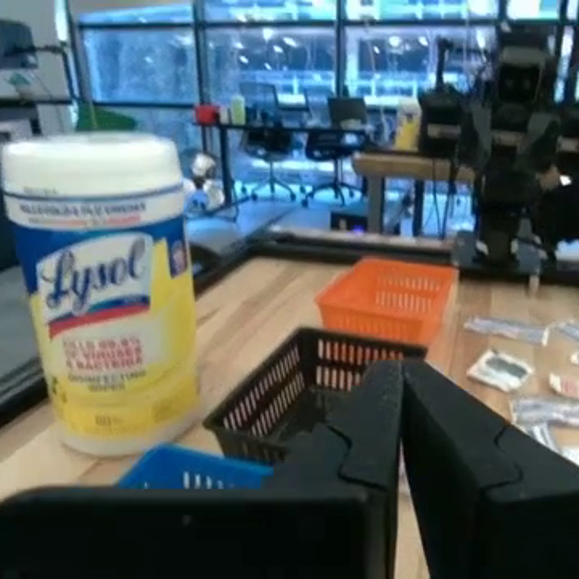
<question>how much left or right till im lined up with the black tray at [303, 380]
I need it in meters. No need to be exact. Reply in plain English.</question>
<answer>0.06 meters left to line up with the black tray.</answer>
<question>How far in front of the tool tip does the black tray sit along the gripper's axis, ignoring sideways offset in meters? No need to be exact. Reply in plain English.</question>
<answer>That'd be 0.30 meters.</answer>
